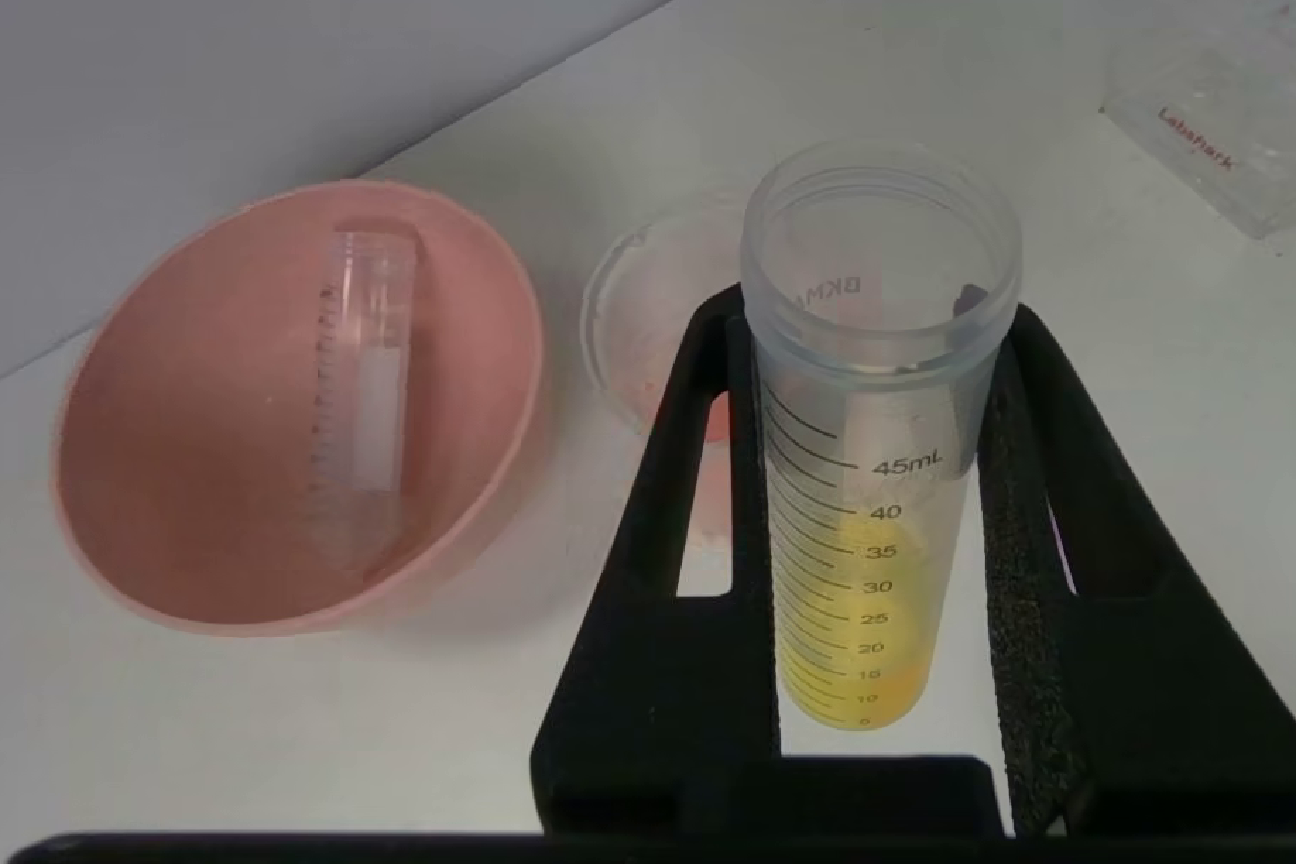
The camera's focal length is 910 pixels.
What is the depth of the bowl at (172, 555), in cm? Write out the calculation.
True span ≈ 14.8 cm
Edge pixels: (116, 592), (485, 223)
Span in the image = √((485 - 116)² + (592 - 223)²) = 522 px
Distance = focal length × true span / span in the image = 910 × 14.8 / 522 = 25.8 cm
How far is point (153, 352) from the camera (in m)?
0.299
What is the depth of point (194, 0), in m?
0.307
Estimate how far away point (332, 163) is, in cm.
39.2
